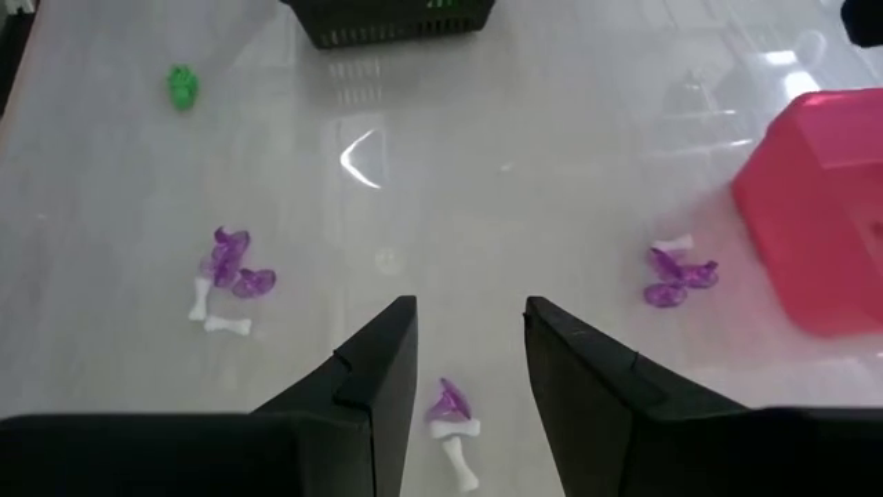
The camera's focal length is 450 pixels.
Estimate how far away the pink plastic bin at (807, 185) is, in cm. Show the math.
Physical span ≈ 12.8 cm
Edge pixels: (807, 94), (807, 330)
Span in pixels = 330 − 94 = 236 px
Depth = focal length × physical span ÷ span in pixels = 450 × 12.8 ÷ 236 = 24.4 cm
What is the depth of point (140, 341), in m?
0.242
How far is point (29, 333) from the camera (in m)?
0.243
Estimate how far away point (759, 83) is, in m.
0.330
